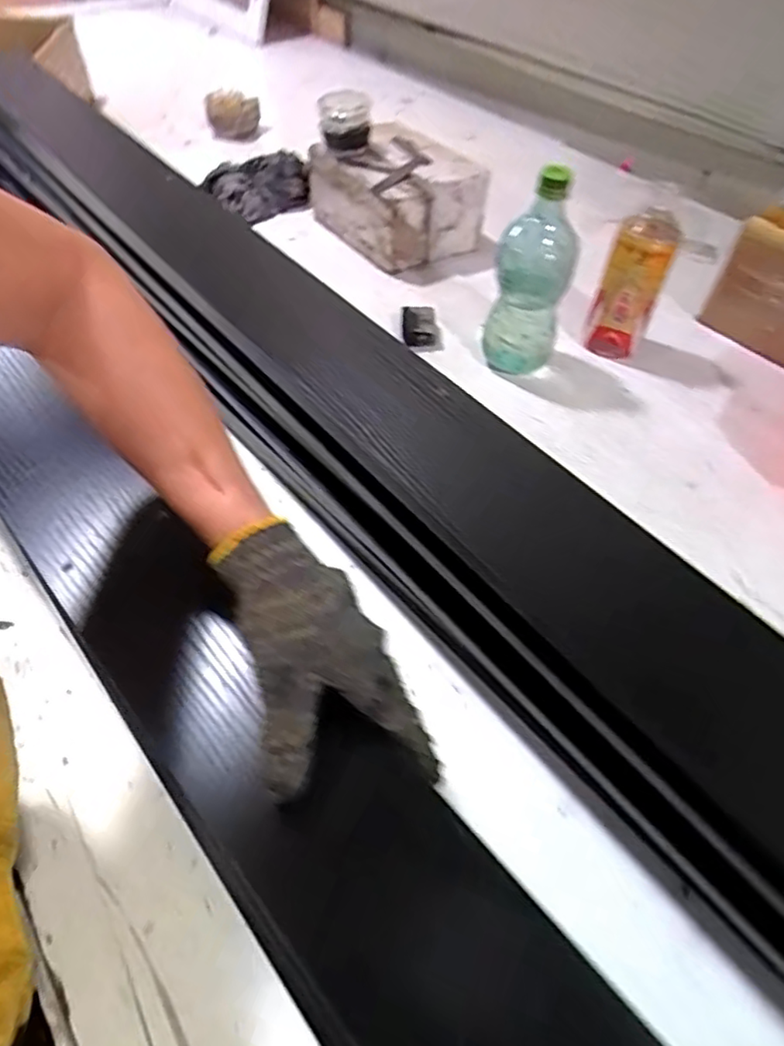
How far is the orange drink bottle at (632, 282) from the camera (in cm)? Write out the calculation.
Endpoints: (663, 207), (603, 358)
Actual span ≈ 18.0 cm
Apparent span = √((663 - 603)² + (358 - 207)²) = 162 px
Focal length ≈ 620 px
Distance from the camera = focal length · actual span / apparent span = 620 · 18.0 / 162 = 68.9 cm
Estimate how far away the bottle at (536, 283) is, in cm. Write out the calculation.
Endpoints: (555, 164), (512, 377)
Actual span ≈ 22.7 cm
Apparent span = √((555 - 512)² + (377 - 164)²) = 217 px
Distance from the camera = focal length · actual span / apparent span = 620 · 22.7 / 217 = 64.9 cm
